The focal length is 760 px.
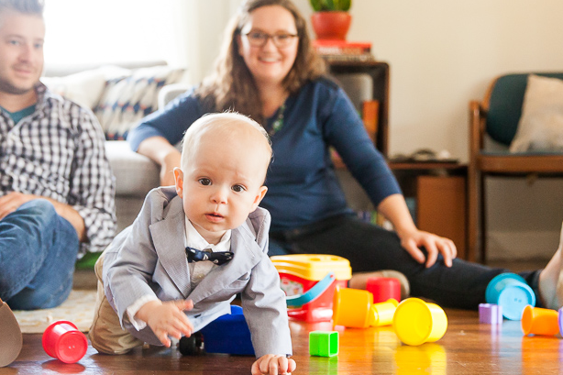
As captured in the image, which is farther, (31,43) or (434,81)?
(434,81)

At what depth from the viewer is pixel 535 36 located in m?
3.69

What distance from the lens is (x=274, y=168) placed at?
80.0 inches

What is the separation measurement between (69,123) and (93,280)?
1.71ft

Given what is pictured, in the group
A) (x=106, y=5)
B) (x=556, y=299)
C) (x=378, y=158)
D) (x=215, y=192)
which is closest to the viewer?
(x=215, y=192)

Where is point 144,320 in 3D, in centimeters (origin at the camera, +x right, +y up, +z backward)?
(-20, -19, -108)

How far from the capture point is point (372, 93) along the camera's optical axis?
331 centimetres

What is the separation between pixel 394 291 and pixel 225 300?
2.25 feet

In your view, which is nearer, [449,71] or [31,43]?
[31,43]

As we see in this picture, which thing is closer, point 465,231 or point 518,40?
point 465,231

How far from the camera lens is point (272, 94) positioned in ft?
6.82

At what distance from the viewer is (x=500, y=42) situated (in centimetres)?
368

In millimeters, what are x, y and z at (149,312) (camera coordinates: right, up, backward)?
(-186, -175, -1063)

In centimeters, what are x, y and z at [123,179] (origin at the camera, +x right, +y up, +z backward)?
(-46, 2, -219)

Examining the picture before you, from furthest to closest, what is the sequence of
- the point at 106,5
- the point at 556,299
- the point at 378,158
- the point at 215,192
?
the point at 106,5 > the point at 378,158 > the point at 556,299 > the point at 215,192

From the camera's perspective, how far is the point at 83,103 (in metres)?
2.84

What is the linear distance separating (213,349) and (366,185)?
0.84 metres

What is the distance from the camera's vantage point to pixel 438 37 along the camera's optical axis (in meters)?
3.65

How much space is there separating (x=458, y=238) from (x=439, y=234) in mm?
76

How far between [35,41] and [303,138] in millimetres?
735

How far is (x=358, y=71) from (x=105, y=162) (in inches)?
63.8

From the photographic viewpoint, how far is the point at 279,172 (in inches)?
80.0

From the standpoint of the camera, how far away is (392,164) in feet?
10.2
